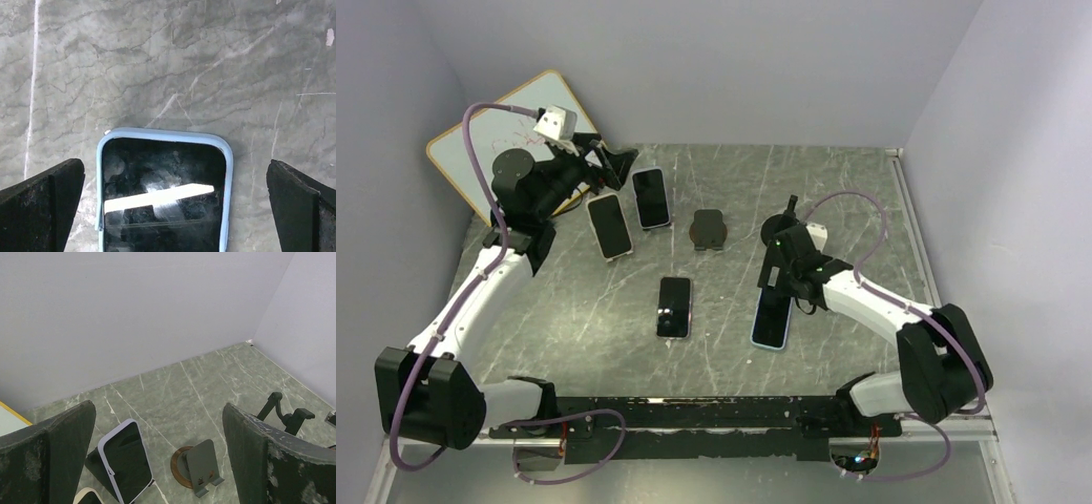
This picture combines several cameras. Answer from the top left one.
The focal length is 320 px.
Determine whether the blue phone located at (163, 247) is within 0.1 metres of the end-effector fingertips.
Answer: yep
